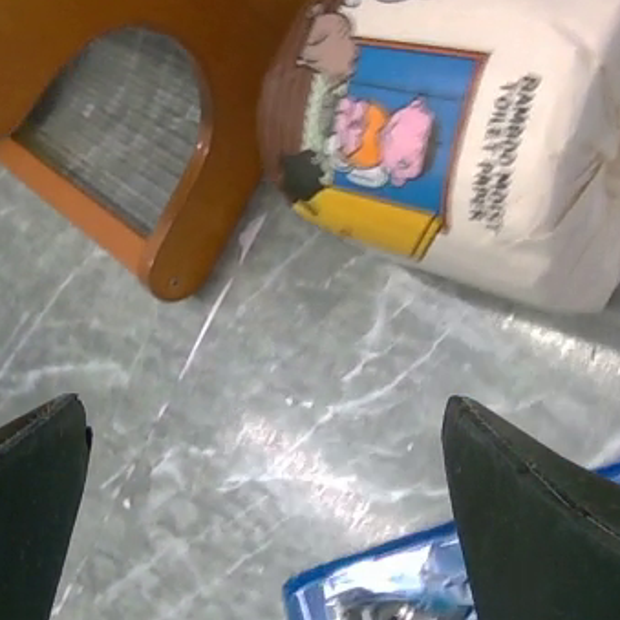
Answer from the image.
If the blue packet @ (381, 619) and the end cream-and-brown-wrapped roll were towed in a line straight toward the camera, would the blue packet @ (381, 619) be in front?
No.
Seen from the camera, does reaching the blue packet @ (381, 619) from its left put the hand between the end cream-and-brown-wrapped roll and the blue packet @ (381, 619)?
No.
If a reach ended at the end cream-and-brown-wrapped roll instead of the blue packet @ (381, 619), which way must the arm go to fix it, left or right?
Left.
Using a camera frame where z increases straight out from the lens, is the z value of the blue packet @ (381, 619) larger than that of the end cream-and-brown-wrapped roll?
Yes.
